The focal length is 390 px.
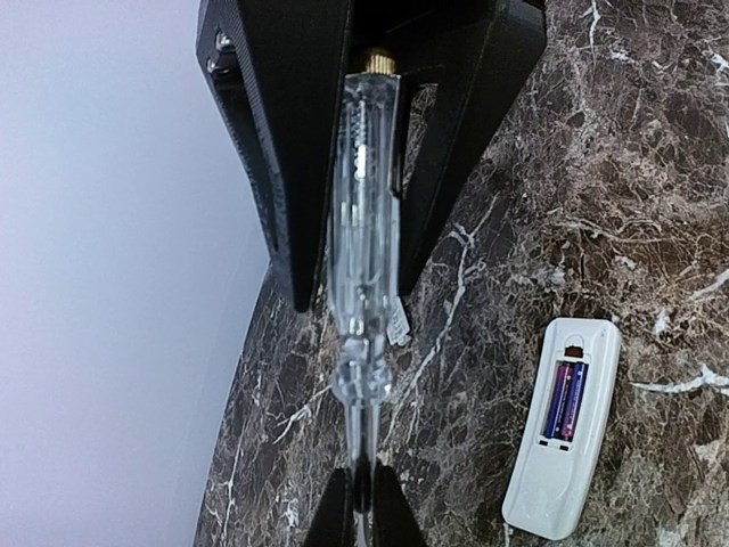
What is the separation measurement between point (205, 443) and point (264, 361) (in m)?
0.22

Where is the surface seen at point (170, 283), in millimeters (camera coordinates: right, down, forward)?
(-282, 13, 552)

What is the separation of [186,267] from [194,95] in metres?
0.28

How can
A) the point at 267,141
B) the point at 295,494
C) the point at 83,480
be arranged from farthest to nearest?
the point at 83,480 → the point at 295,494 → the point at 267,141

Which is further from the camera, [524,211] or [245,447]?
[245,447]

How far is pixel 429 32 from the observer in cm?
8.0

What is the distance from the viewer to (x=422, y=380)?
30.5 cm

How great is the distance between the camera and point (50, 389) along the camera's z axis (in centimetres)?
43.5

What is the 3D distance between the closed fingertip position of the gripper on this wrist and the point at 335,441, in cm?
28.4

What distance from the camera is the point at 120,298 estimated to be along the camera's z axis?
50.5cm

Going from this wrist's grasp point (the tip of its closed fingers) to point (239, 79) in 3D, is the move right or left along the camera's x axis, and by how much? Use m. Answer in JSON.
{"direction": "left", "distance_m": 0.033}

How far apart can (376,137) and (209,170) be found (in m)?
0.58

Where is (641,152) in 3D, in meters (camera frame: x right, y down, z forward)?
(0.201, -0.086, 0.213)

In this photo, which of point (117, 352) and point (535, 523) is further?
point (117, 352)

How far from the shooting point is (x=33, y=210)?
1.379ft

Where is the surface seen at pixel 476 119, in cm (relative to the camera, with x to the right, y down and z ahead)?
(2.6, -3.3, 7.6)

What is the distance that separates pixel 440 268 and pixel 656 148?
20.3 centimetres

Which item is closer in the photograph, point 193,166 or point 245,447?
point 245,447

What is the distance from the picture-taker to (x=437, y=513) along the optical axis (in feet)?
0.80

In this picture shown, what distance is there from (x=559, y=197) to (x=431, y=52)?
0.22 m

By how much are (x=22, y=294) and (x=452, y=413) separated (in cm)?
56.7

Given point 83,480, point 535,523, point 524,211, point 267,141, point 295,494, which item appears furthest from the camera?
point 83,480

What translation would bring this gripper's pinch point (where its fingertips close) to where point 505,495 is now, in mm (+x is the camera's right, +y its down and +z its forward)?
(95, 89, 122)

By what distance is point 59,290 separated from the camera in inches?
17.66

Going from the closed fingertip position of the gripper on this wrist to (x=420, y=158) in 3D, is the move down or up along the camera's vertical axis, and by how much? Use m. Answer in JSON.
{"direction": "up", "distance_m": 0.081}

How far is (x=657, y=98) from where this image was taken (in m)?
0.21

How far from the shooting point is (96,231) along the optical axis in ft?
1.58
